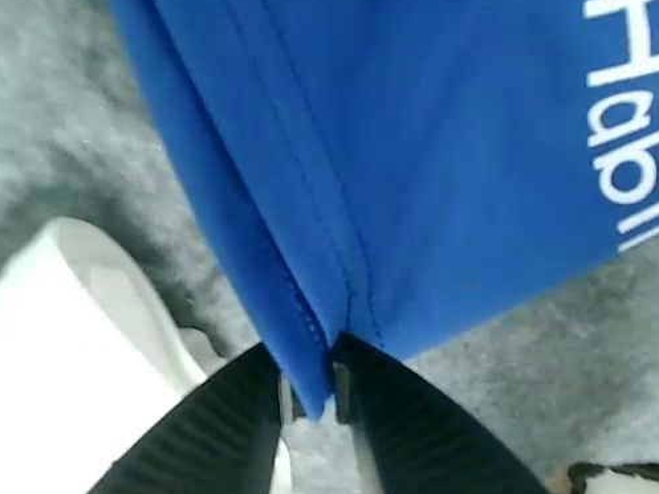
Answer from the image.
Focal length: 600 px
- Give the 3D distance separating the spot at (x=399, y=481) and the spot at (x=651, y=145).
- 4.2 inches
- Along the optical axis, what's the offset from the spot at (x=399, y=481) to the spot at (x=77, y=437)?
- 2.0 inches
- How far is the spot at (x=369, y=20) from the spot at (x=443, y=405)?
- 3.0 inches
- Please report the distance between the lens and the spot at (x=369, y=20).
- 4.8 inches
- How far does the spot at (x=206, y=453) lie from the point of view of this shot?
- 3.6 inches
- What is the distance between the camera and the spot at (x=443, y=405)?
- 4.0 inches
